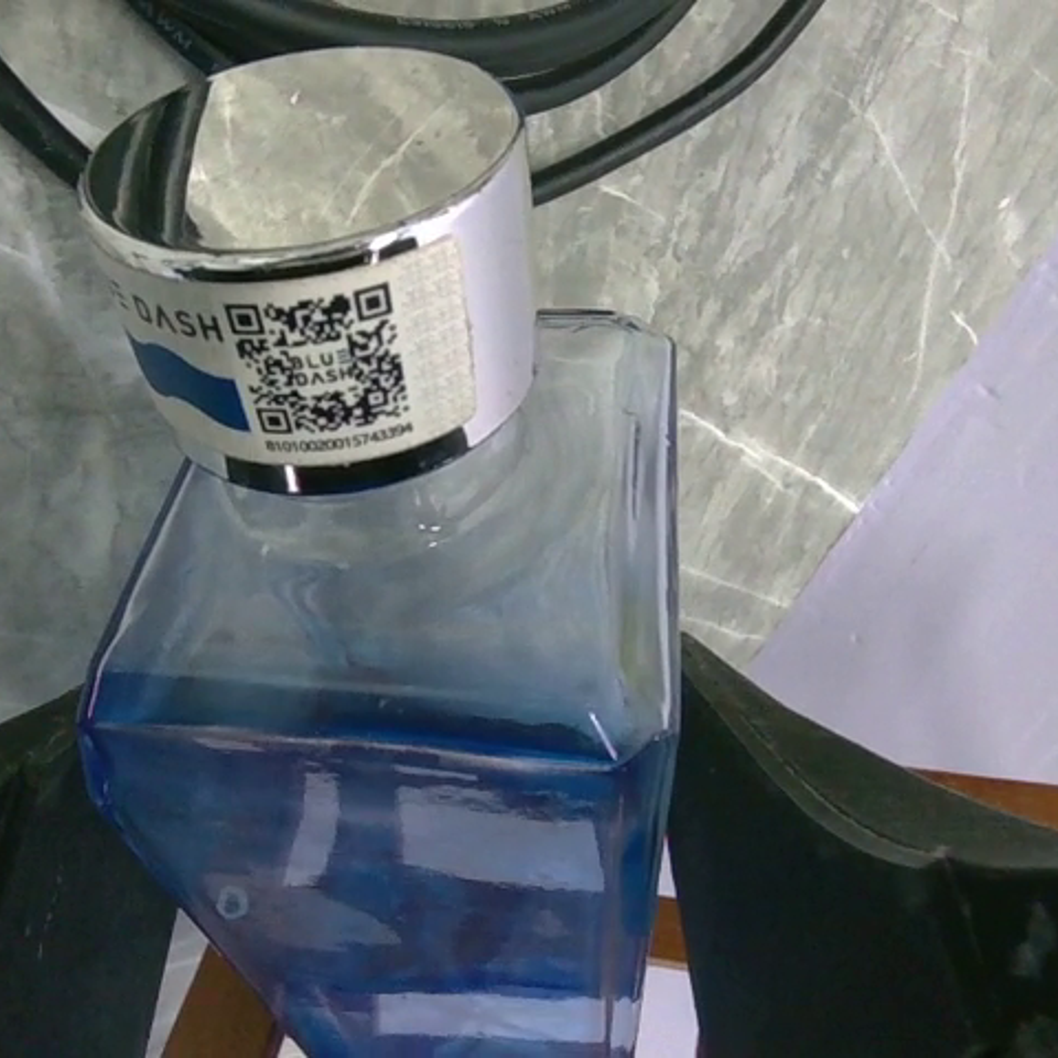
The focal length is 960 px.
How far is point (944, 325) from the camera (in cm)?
29.0
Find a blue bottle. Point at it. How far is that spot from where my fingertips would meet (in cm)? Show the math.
Where the fingertips would meet: pixel (427, 645), depth ≈ 14.9 cm
Blue bottle: pixel (380, 717), depth ≈ 7.9 cm
Ahead = object depth - fingertip depth = 7.9 - 14.9 = -7.0 cm
Right of the fingertips ≈ -0.1 cm
Down from the fingertips ≈ -0.3 cm
Distance = √(ahead² + right² + down²) = √((-7.0)² + (-0.1)² + (-0.3)²) = 7.0 cm
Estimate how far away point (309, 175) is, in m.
0.074
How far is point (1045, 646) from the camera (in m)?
0.306
